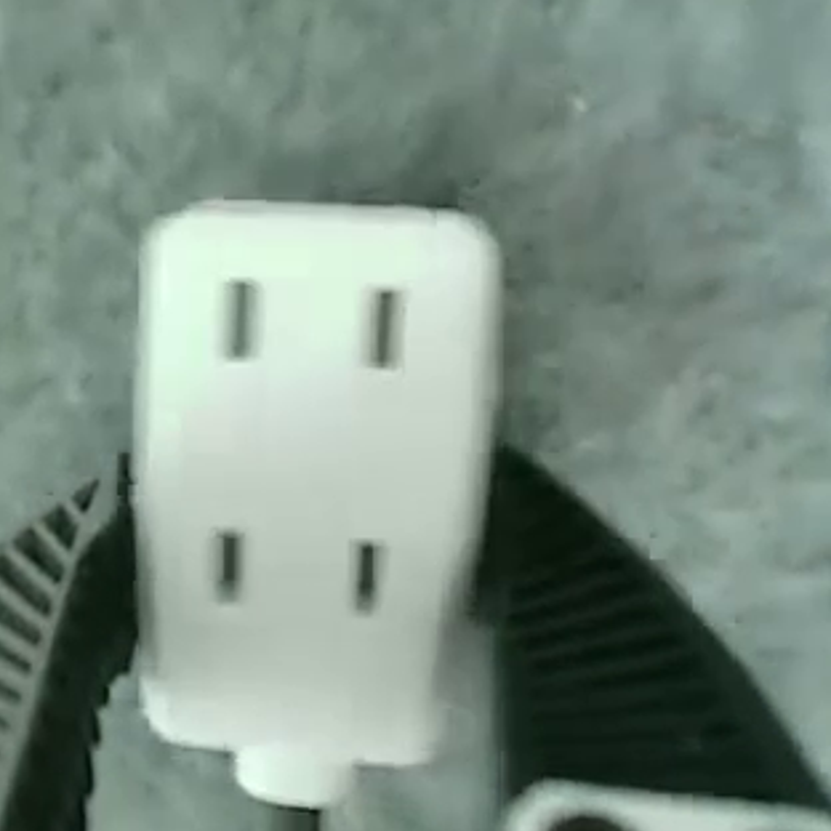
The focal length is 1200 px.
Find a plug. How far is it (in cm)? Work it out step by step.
Position in the image: (315, 363)
Edge pixels: (301, 805), (323, 206)
Apparent size = √((323 − 301)² + (805 − 206)²) = 599 px
Actual size ≈ 5.3 cm
Distance from the camera = focal length × actual size ÷ apparent size = 1200 × 5.3 ÷ 599 = 10.6 cm
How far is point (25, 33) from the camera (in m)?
0.119
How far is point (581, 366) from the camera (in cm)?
12.3
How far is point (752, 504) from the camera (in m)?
0.125
